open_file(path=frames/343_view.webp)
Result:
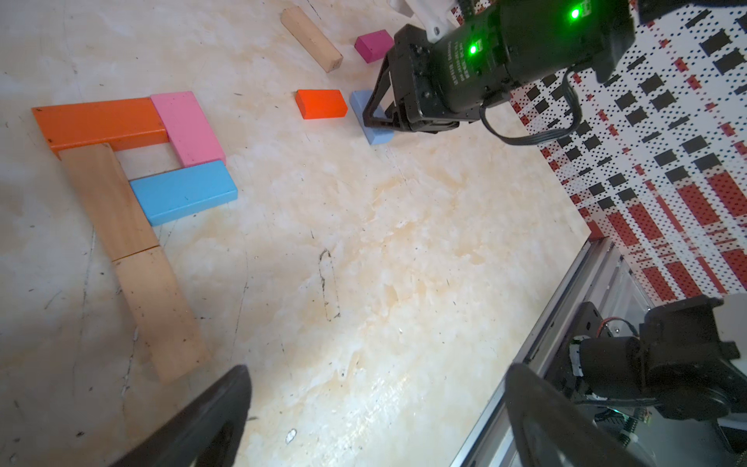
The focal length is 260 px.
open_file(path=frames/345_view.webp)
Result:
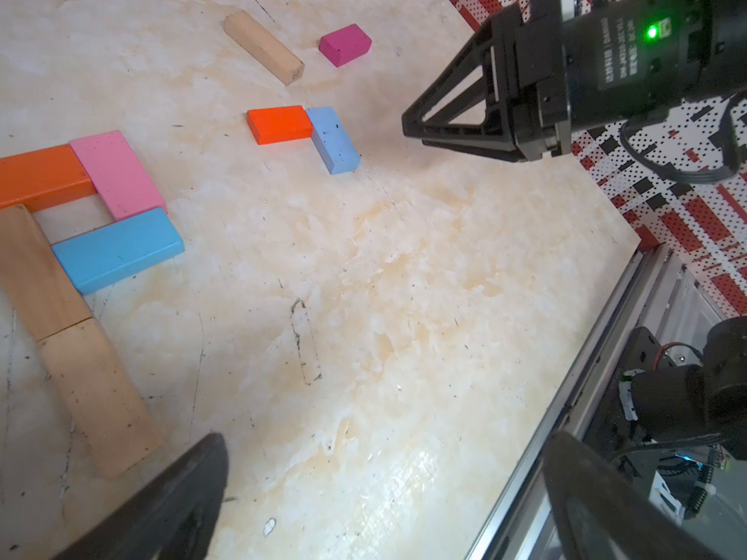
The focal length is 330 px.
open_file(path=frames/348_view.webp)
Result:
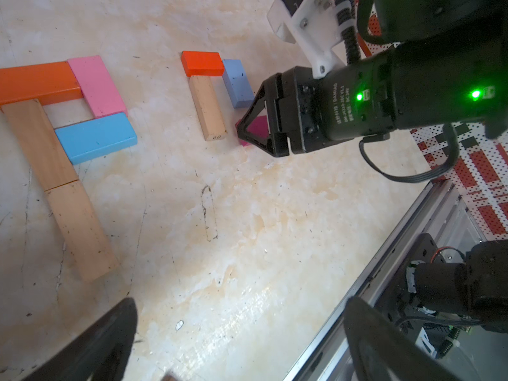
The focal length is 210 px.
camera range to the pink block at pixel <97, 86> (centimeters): 20.4
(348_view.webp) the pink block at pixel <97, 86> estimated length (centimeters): 6.0
